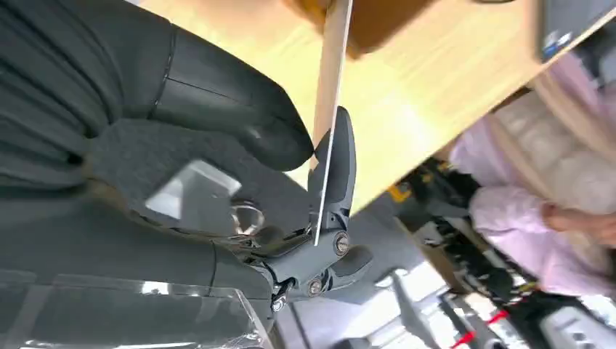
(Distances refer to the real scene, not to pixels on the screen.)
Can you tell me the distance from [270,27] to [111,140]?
1.021 meters

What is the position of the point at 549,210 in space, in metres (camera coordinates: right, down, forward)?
(0.514, 0.072, 0.664)

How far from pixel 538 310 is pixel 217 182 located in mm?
1572

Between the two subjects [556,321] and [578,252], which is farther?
[556,321]

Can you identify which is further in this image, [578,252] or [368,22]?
[578,252]

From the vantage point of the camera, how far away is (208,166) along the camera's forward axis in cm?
130.6

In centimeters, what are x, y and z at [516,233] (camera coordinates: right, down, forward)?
(51.4, 14.1, 76.9)

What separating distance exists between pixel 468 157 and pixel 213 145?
3.068 ft

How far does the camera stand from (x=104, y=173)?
114.6cm

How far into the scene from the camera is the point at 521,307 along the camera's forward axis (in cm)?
148.3

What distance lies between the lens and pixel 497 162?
2.594 feet

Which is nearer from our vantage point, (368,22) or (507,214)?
(368,22)

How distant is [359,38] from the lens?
19.1cm

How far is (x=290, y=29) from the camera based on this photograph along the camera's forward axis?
29.8cm

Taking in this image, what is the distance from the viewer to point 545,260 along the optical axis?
74.2 cm

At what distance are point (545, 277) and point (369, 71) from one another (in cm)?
71.7

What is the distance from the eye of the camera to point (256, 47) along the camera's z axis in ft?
0.974
